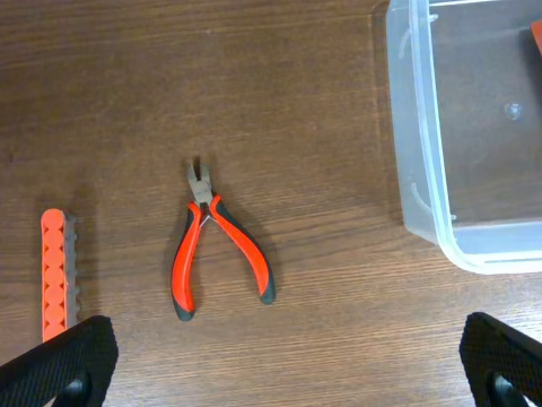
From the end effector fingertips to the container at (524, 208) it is 0.24 meters.
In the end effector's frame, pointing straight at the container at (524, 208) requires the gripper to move down.
